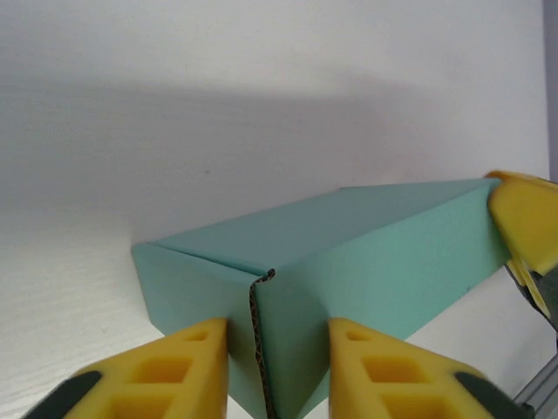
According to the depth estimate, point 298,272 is 8.4 centimetres from the camera.
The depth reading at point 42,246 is 13.8 centimetres.
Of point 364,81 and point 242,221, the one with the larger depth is point 364,81.
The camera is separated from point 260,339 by 7.9 centimetres.
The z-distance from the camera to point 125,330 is 15.7 centimetres.
